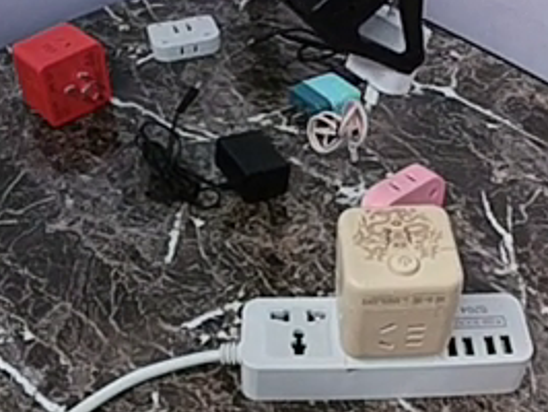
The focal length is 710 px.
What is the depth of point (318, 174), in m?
0.52
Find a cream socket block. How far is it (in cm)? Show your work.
Pixel: (396, 254)
Edges: (397, 209), (402, 355)
Size in pixels = √((402 − 397)² + (355 − 209)²) = 146 px
Real size ≈ 7.3 cm
Depth = focal length × real size ÷ size in pixels = 710 × 7.3 ÷ 146 = 35.5 cm
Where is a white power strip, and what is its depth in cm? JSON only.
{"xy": [291, 353], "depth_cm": 36.3}
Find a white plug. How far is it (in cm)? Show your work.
Pixel: (186, 38)
Edges: (151, 45), (218, 33)
Size in pixels = √((218 − 151)² + (45 − 33)²) = 68 px
Real size ≈ 6.4 cm
Depth = focal length × real size ÷ size in pixels = 710 × 6.4 ÷ 68 = 66.8 cm
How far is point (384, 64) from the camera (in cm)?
37.9
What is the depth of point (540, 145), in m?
0.53
